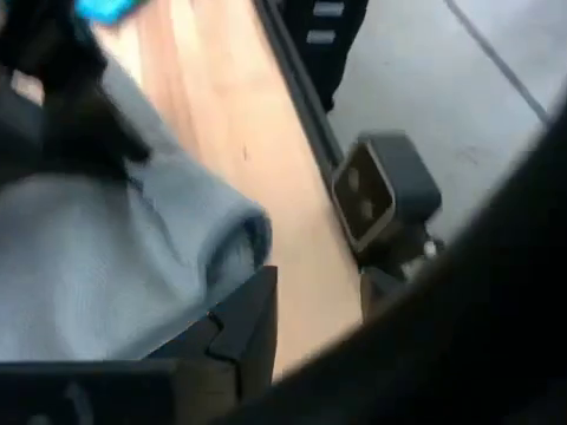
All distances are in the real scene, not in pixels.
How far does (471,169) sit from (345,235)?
129.2 cm

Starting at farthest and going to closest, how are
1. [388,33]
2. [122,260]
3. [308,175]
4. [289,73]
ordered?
[388,33]
[289,73]
[308,175]
[122,260]

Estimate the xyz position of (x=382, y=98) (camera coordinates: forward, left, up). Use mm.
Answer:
(1460, -377, 435)

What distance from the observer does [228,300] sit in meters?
0.081

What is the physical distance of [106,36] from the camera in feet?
0.874

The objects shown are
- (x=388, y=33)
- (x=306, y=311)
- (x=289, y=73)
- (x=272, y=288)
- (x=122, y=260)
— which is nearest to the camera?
(x=272, y=288)

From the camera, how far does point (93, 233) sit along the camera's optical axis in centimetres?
16.0

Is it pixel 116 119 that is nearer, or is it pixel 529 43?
pixel 116 119

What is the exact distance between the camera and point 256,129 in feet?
0.806

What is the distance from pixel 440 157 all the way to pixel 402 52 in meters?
0.615

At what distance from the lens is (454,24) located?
6.318 feet

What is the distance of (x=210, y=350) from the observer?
61 mm

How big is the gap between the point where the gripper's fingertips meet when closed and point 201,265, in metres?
0.056

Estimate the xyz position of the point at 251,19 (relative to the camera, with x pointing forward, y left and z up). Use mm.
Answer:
(313, 26, 158)

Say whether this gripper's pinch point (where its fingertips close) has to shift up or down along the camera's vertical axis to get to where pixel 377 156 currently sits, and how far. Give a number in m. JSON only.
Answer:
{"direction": "up", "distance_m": 0.046}

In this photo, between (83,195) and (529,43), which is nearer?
(83,195)

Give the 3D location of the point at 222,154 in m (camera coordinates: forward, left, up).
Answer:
(0.229, 0.036, 0.035)

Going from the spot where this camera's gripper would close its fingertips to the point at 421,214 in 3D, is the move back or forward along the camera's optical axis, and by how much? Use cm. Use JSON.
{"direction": "forward", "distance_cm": 5.5}

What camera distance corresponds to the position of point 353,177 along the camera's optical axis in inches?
7.66

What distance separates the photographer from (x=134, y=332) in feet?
0.449

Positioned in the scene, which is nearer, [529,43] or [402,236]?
[402,236]

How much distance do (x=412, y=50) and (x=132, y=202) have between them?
181.0 centimetres

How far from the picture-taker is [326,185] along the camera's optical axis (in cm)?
23.1

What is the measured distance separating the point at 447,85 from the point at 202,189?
168.6 centimetres

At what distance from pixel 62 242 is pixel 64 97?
0.192 feet

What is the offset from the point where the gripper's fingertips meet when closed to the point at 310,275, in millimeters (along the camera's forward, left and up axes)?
(86, -3, -12)
